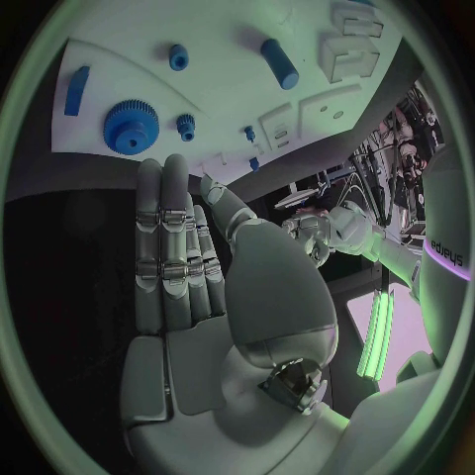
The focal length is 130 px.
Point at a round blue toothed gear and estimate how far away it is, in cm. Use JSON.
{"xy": [130, 126], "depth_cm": 8.4}
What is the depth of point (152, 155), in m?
0.157
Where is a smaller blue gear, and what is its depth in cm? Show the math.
Pixel: (185, 124)
Opposite edges: (186, 114), (186, 141)
Size in the image = 141 - 114 = 27 px
Physical size: about 2.6 cm
Depth = focal length * physical size / size in the image = 130 * 2.6 / 27 = 12.5 cm
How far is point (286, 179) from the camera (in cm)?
55.2
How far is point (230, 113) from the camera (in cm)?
14.3
